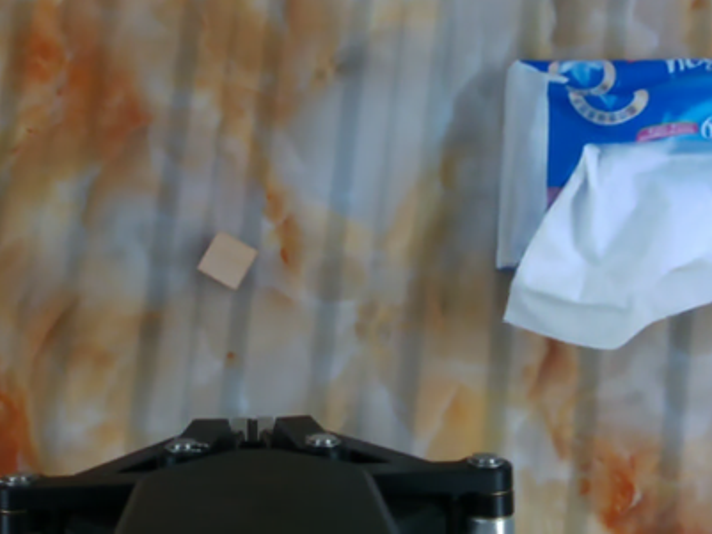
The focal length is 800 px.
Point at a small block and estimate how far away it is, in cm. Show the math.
Location: (226, 261)
Opposite edges: (207, 249), (246, 271)
Apparent size = sqrt((246 - 207)^2 + (271 - 249)^2) = 45 px
Real size: about 2.0 cm
Depth = focal length * real size / apparent size = 800 * 2.0 / 45 = 35.6 cm
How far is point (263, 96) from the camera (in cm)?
38.1
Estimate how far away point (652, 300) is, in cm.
32.0
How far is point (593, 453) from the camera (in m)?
0.363
